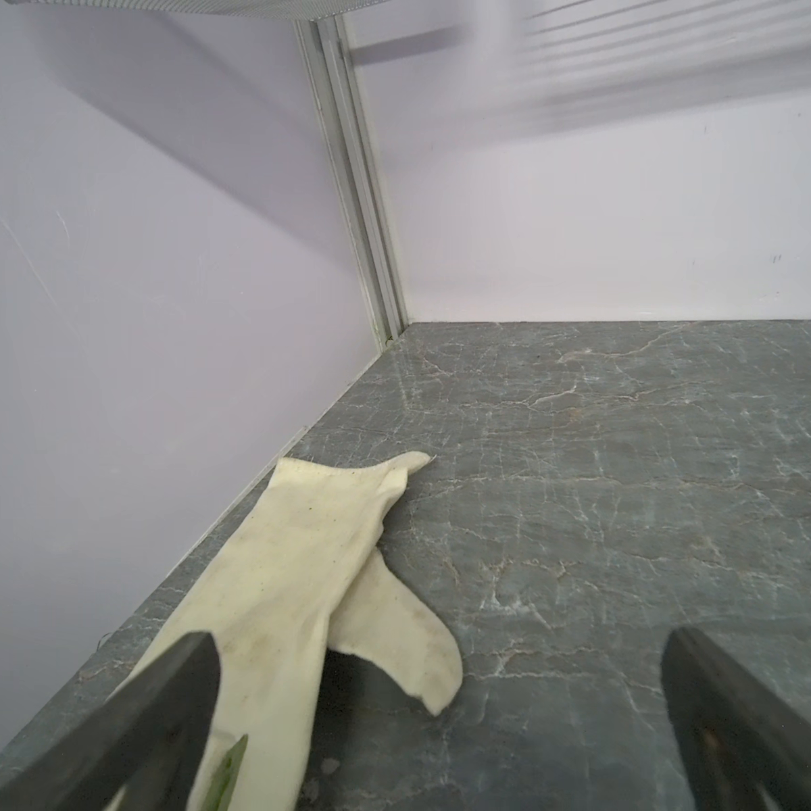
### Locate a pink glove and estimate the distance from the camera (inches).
no pink glove in this image

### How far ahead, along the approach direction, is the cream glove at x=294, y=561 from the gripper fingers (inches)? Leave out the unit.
5.6

